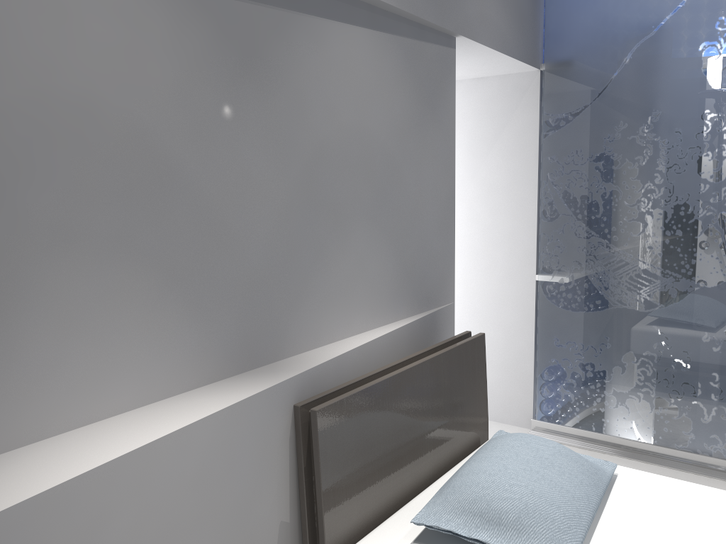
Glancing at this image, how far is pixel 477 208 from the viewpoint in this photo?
3.65 metres

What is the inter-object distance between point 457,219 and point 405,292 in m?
1.45

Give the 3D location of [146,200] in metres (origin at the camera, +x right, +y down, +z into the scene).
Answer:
(-0.50, -0.16, 1.44)

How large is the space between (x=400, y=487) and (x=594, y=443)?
1.81 m

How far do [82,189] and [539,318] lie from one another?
2708 millimetres

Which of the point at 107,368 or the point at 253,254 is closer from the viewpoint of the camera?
the point at 107,368

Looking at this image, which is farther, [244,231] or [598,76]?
[598,76]

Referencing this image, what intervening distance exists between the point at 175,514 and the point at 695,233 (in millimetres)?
2662

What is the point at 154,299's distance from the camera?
147cm

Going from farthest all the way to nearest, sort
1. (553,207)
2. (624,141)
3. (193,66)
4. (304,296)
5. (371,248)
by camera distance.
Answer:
1. (553,207)
2. (624,141)
3. (371,248)
4. (304,296)
5. (193,66)

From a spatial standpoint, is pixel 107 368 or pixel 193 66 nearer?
pixel 107 368

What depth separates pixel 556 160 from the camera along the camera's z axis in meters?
3.32

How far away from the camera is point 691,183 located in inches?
117

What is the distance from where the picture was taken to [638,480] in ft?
6.81

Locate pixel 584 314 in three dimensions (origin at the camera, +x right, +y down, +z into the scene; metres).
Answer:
(1.17, 0.22, 3.33)

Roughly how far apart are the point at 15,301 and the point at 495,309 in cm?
284

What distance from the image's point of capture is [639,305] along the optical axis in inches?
125

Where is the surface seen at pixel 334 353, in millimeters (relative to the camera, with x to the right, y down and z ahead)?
(-87, 247, 1915)

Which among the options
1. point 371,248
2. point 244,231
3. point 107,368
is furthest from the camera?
point 371,248

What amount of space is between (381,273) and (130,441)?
1.16 metres

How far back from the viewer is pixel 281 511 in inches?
65.8

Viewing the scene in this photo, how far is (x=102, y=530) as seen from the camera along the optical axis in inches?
46.1

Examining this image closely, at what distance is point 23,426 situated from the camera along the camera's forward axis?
4.09ft
